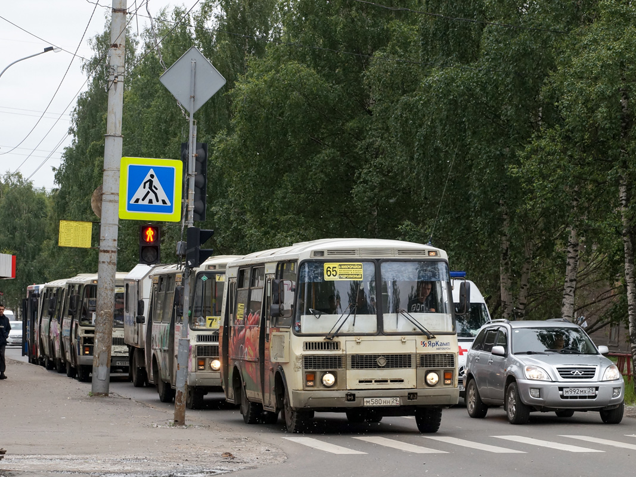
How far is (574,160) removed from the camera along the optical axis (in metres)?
25.6

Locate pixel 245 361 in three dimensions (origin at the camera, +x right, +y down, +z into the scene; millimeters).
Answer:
(-1188, 2011, 18059)

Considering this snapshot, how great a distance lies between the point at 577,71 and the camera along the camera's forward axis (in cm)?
2333

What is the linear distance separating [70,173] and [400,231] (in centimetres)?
3694

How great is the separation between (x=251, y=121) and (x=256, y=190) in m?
2.98

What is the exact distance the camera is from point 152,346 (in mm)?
24427

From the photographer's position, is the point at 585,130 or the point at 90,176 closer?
the point at 585,130

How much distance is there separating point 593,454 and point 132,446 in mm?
5601

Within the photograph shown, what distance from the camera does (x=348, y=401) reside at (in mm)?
15376

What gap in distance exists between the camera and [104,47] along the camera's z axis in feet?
224

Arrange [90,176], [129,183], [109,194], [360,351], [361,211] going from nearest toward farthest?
1. [360,351]
2. [129,183]
3. [109,194]
4. [361,211]
5. [90,176]

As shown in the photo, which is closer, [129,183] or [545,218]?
[129,183]

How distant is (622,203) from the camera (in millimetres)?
24598

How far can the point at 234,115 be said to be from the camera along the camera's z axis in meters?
45.3

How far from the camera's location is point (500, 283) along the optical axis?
129 feet

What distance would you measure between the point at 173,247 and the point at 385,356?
126 feet

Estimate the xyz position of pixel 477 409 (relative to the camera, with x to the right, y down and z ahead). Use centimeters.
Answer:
(291, 311, 2016)

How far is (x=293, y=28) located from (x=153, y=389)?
19.4 metres

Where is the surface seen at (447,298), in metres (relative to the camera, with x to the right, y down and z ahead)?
(1.87, 0.87, 16.00)

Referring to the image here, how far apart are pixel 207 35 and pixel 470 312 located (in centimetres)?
3079

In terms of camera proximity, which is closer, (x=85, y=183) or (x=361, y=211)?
(x=361, y=211)

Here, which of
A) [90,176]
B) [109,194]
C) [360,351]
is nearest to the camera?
[360,351]

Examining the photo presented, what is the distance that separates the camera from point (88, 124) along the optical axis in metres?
67.7
